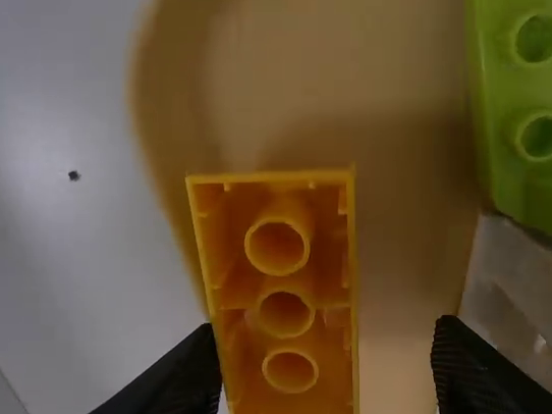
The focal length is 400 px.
The TCP reaches the orange-yellow block @ (275, 234) after a tool-frame translation of 1.2 centimeters left, 2.5 centimeters up and 0.8 centimeters forward.
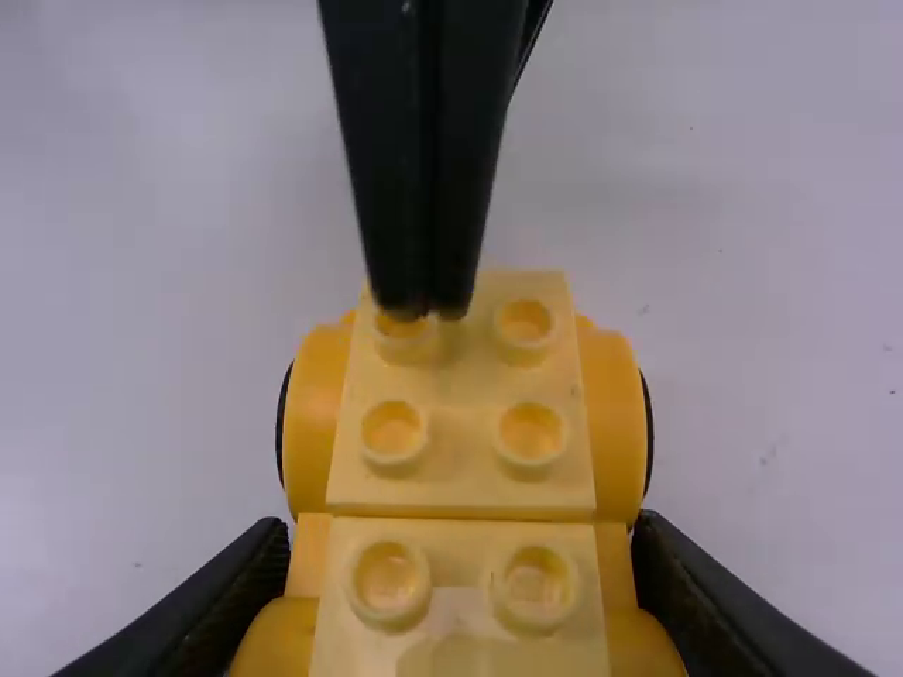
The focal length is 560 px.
The TCP reaches the yellow studded block @ (462, 416) after a tool-frame translation of 0.1 centimeters right, 3.2 centimeters up and 0.9 centimeters back.
